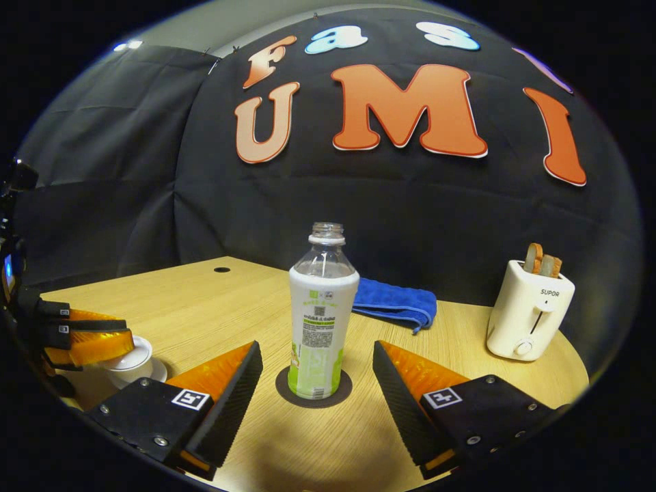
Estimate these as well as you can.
Check which of point (354, 372) and point (142, 294) is farther from the camera. Point (142, 294)
Distance of point (143, 201) from the lens? 64.5 centimetres
For this image, determine the depth of point (350, 258). 50.2 centimetres
Please report the distance between the lens and point (374, 238). 46.4 centimetres
